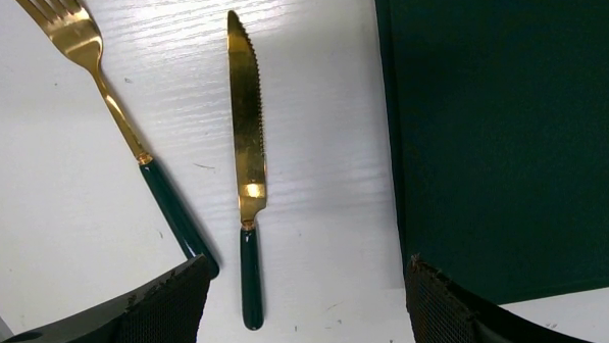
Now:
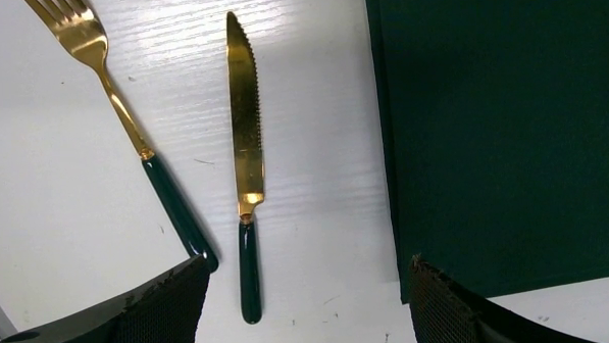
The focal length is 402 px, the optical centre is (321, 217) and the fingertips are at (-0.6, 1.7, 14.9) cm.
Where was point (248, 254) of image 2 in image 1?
[250, 260]
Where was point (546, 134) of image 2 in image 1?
[559, 139]
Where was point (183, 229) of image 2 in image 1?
[182, 234]
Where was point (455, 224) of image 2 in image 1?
[463, 231]
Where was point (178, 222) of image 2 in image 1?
[177, 227]
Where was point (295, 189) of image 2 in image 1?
[298, 194]
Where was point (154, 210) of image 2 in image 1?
[153, 216]
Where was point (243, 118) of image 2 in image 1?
[244, 122]
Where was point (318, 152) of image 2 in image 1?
[323, 157]
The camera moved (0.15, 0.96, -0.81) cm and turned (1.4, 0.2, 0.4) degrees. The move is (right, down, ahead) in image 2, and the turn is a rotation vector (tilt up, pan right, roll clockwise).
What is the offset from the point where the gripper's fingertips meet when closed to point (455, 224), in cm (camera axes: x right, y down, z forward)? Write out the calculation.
Same point in image 1: (463, 231)
Lens distortion: small
Corrected for the turn = (463, 231) rotated by (-1.4, -0.2, -0.4) degrees = (462, 240)
Shift in y = 240 − 224 = 16 px
Pixels from centre = 240 − 217 = 23 px
Depth = (focal length × move down − pixels from centre × move ahead) / shift = (402 × 0.96 − 23 × (-0.81)) / 16 = (385.92 − (-18.63)) / 16 = 404.55 / 16 = 25.3 cm
Right of the camera = (x − centre x) × depth / focal length = (455 − 321) × 25.3 / 402 = 8.4 cm
Down from the camera = (y − centre y) × depth / focal length = (224 − 217) × 25.3 / 402 = 0.4 cm
From the fingertips = (right, down, depth) − fingertips = (8.4, 0.4, 25.3) − (-0.6, 1.7, 14.9) = (9.0, -1.3, 10.4) cm
Would the fingertips close on that exact spot? no
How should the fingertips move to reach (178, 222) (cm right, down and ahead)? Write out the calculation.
Same point in image 1: (177, 227)
Lens distortion: small
Corrected for the turn = (177, 227) rotated by (-1.4, -0.2, -0.4) degrees = (175, 238)
Shift in y = 238 − 222 = 16 px
Pixels from centre = 238 − 217 = 21 px
Depth = (focal length × move down − pixels from centre × move ahead) / shift = (402 × 0.96 − 21 × (-0.81)) / 16 = (385.92 − (-17.01)) / 16 = 402.93 / 16 = 25.2 cm
Right of the camera = (x − centre x) × depth / focal length = (178 − 321) × 25.2 / 402 = -9.0 cm
Down from the camera = (y − centre y) × depth / focal length = (222 − 217) × 25.2 / 402 = 0.3 cm
From the fingertips = (right, down, depth) − fingertips = (-9.0, 0.3, 25.2) − (-0.6, 1.7, 14.9) = (-8.4, -1.4, 10.3) cm
Would the fingertips close on that exact spot? no
